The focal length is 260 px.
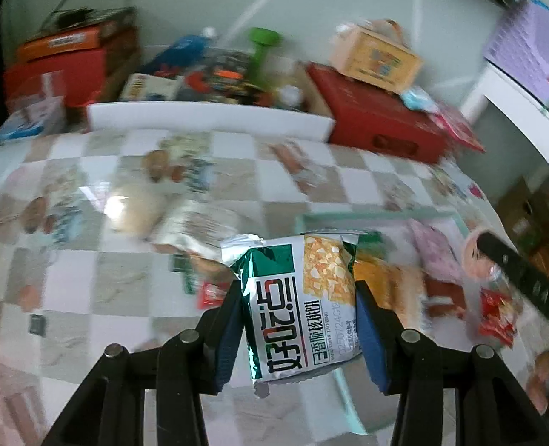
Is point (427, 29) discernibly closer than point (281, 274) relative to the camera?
No

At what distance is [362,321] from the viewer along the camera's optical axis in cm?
9.6

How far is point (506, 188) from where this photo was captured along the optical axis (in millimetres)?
1198

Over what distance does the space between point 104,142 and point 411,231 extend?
45.4 cm

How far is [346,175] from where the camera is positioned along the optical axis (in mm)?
376

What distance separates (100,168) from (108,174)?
0.061ft

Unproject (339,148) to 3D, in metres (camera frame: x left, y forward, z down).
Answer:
(-0.107, 0.413, -0.124)

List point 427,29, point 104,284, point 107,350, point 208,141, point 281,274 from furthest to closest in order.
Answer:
point 427,29 → point 208,141 → point 104,284 → point 281,274 → point 107,350

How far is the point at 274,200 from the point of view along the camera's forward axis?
318 millimetres

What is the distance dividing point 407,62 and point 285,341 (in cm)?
69.7

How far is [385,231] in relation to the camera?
13.02 inches

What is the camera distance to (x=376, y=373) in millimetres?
73

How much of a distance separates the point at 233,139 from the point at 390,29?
54.6 centimetres

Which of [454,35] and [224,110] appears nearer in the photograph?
[224,110]

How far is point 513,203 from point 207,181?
1828 mm

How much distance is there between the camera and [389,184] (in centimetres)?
39.3

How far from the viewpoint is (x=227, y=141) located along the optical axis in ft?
1.148

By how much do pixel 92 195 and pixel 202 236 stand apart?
163 millimetres

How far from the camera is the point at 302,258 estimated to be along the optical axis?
10.8 centimetres

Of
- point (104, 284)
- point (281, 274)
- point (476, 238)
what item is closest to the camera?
point (281, 274)

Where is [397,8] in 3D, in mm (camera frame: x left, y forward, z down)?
(-308, 457, -570)

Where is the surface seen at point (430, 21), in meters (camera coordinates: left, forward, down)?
(-0.426, 0.477, -0.579)
